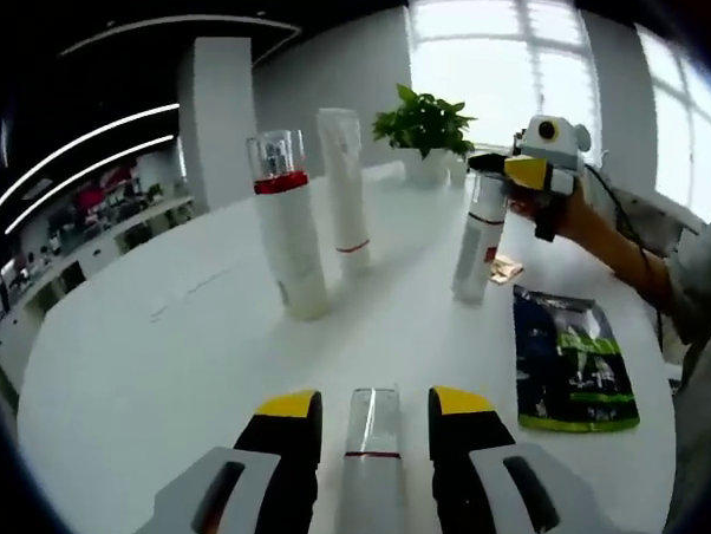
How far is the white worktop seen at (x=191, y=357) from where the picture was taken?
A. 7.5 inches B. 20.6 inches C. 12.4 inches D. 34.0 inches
A. 7.5 inches
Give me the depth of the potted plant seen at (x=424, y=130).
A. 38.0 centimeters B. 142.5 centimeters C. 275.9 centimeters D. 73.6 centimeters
D. 73.6 centimeters
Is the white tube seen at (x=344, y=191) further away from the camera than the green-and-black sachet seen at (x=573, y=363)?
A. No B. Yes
B. Yes
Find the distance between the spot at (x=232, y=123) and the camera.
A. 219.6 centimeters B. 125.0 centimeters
A. 219.6 centimeters
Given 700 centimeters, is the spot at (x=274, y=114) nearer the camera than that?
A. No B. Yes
B. Yes
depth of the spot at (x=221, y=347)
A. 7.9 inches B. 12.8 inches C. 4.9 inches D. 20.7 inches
A. 7.9 inches
